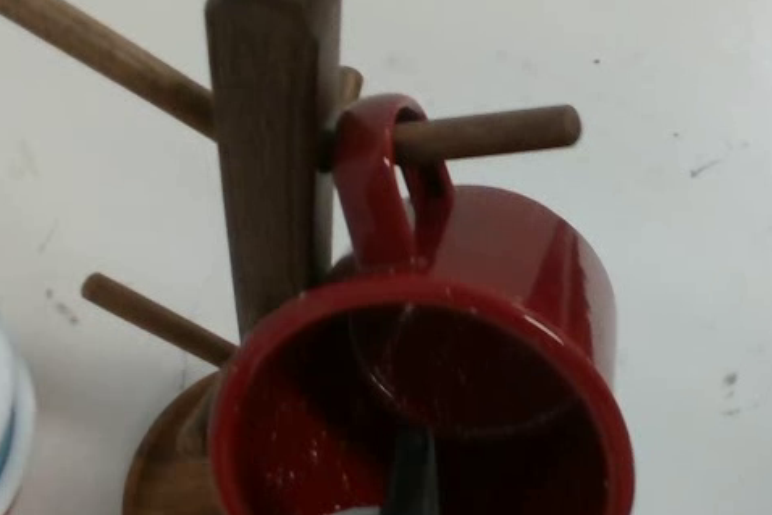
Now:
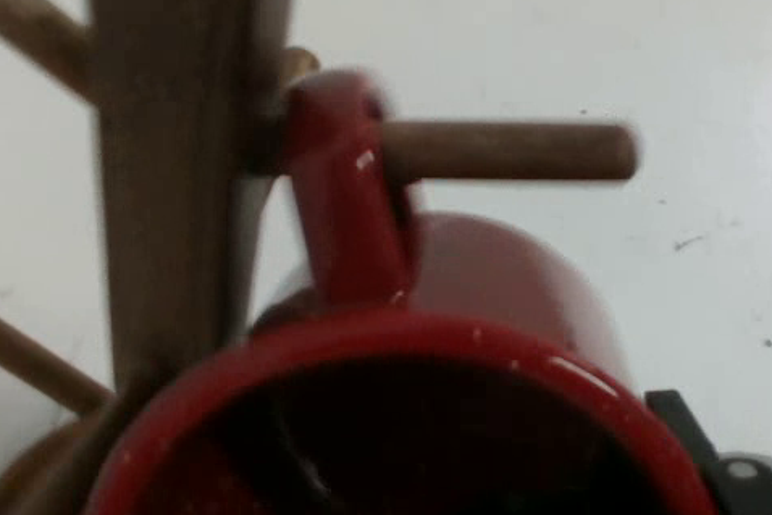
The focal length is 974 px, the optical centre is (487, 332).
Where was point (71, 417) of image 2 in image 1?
[196, 374]
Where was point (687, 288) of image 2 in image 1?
[704, 210]
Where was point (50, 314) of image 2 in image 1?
[166, 291]
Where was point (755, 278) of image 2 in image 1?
[766, 194]
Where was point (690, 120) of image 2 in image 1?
[697, 55]
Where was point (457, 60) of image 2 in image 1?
[479, 27]
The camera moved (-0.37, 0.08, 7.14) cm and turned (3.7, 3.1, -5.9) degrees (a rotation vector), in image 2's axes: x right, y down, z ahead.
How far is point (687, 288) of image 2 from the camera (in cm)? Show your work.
Match in image 1: (704, 210)
Lens distortion: small
With the camera's turn undone = (704, 210) rotated by (-3.7, -3.1, 5.9) degrees = (656, 294)
Shift in x = 656 - 687 = -31 px
Pixels from centre = 656 - 487 = 169 px
Depth = (focal length * move right - pixels from centre * move ahead) / shift = (974 * (-0.37) - 169 * 7.14) / (-31) = (-360.38 - 1206.66) / (-31) = -1567.04 / (-31) = 50.5 cm
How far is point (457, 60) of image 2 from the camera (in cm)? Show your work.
Match in image 1: (479, 27)
Lens distortion: small
With the camera's turn undone = (479, 27) rotated by (-3.7, -3.1, 5.9) degrees = (455, 93)
Shift in y = 93 - 60 = 33 px
Pixels from centre = 93 - 332 = -239 px
Depth = (focal length * move down - pixels from centre * move ahead) / shift = (974 * 0.08 - (-239) * 7.14) / 33 = (77.92 - (-1706.46)) / 33 = 1784.38 / 33 = 54.1 cm
